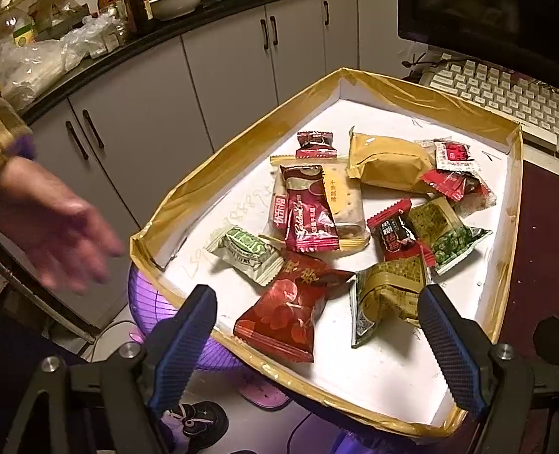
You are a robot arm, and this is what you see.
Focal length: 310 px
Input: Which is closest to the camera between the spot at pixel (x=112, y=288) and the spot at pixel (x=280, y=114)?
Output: It looks like the spot at pixel (x=280, y=114) is nearer.
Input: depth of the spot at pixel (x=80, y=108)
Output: It's 62.9 cm away.
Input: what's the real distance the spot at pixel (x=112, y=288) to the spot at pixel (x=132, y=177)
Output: 41.9 cm
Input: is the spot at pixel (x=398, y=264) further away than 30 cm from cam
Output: no
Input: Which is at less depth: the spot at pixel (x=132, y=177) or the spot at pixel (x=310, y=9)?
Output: The spot at pixel (x=132, y=177) is closest.
